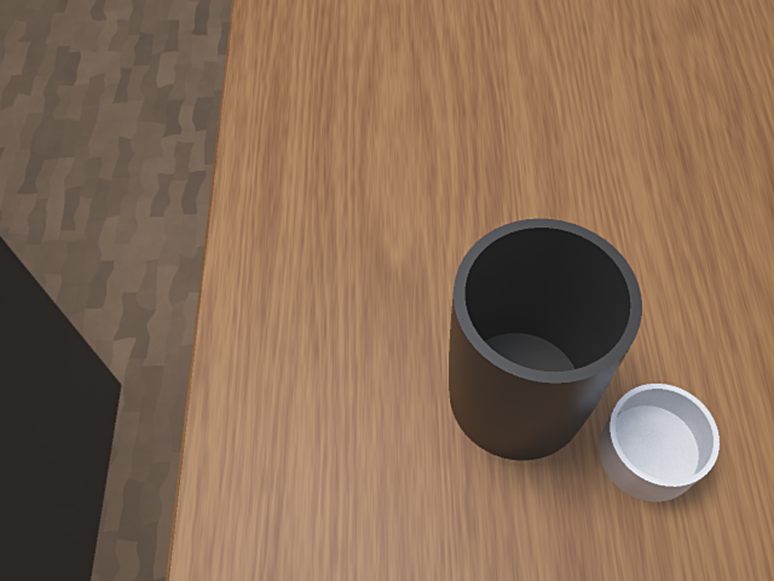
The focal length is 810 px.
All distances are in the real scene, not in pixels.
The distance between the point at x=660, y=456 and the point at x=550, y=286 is 4 in.
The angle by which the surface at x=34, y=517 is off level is 90°.
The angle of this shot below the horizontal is 61°.
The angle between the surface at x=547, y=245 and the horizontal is 90°.
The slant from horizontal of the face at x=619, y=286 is 89°.
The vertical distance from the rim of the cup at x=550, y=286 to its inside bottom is 4 in.
